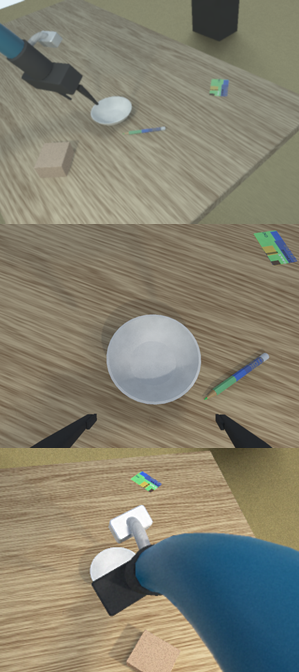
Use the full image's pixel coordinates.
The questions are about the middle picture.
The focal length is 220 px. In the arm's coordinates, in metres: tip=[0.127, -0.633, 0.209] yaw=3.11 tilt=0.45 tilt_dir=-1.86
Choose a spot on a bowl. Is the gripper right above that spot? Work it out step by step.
Bowl: pixel (153, 359)
Spot straight below the gripper: (148, 425)
Offset right in the image ≈ 0.005 m
Offset up in the image ≈ 0.085 m
Image right, in the arm's axes = (cos(yaw), sin(yaw)) = (cos(3.11), sin(3.11)) = (-1.000, 0.032)
Image up, in the arm's axes = (-sin(yaw), cos(yaw)) = (-0.032, -1.000)
Move = offset right * image right + offset up * image up = 0.005 * (-1.000, 0.032) + 0.085 * (-0.032, -1.000) = (-0.008, -0.085) m
Goal = tip + move = (0.127, -0.633) + (-0.008, -0.085) = (0.119, -0.718) m
Distance to move = sqrt((-0.008)^2 + (-0.085)^2) = 0.085 m
Lined up (within 0.02 m)? 0.085 >= 0.02, so no
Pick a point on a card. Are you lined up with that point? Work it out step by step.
Card: pixel (275, 247)
Spot straight below the gripper: (148, 425)
Offset right in the image ≈ 0.241 m
Offset up in the image ≈ 0.326 m
Image right, in the arm's axes = (cos(yaw), sin(yaw)) = (cos(3.11), sin(3.11)) = (-1.000, 0.032)
Image up, in the arm's axes = (-sin(yaw), cos(yaw)) = (-0.032, -1.000)
Move = offset right * image right + offset up * image up = 0.241 * (-1.000, 0.032) + 0.326 * (-0.032, -1.000) = (-0.251, -0.318) m
Goal = tip + move = (0.127, -0.633) + (-0.251, -0.318) = (-0.124, -0.951) m
Distance to move = sqrt((-0.251)^2 + (-0.318)^2) = 0.405 m
Lined up (within 0.02 m)? 0.405 >= 0.02, so no
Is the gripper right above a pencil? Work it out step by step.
Pencil: pixel (237, 375)
Spot straight below the gripper: (148, 425)
Offset right in the image ≈ 0.122 m
Offset up in the image ≈ 0.064 m
Image right, in the arm's axes = (cos(yaw), sin(yaw)) = (cos(3.11), sin(3.11)) = (-1.000, 0.032)
Image up, in the arm's axes = (-sin(yaw), cos(yaw)) = (-0.032, -1.000)
Move = offset right * image right + offset up * image up = 0.122 * (-1.000, 0.032) + 0.064 * (-0.032, -1.000) = (-0.124, -0.060) m
Goal = tip + move = (0.127, -0.633) + (-0.124, -0.060) = (0.003, -0.693) m
Distance to move = sqrt((-0.124)^2 + (-0.060)^2) = 0.138 m
Lined up (within 0.02 m)? 0.138 >= 0.02, so no
